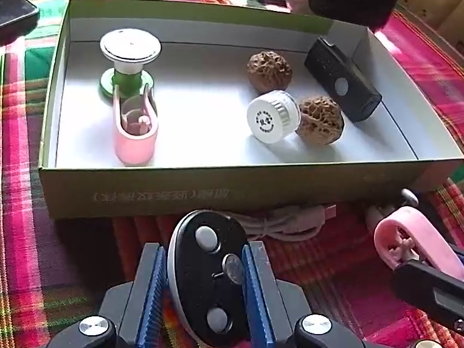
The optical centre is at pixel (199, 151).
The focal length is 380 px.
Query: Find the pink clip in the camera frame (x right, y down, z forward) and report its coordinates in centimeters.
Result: (-3.3, -1.6, 18.8)
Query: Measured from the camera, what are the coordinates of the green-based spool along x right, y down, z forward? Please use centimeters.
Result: (-3.9, -5.6, 19.6)
